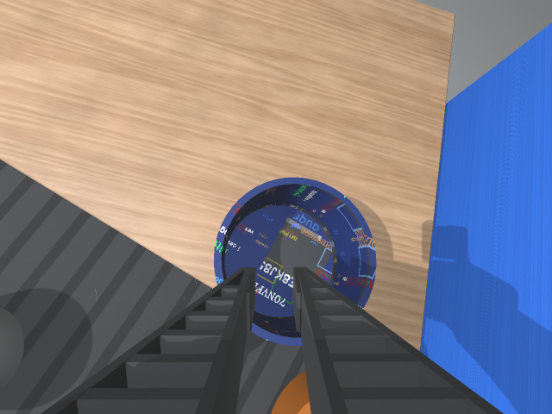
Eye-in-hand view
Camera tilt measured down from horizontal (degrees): 76
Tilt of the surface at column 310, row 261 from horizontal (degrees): 0
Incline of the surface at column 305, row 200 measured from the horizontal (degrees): 90
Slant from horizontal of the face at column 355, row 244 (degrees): 90
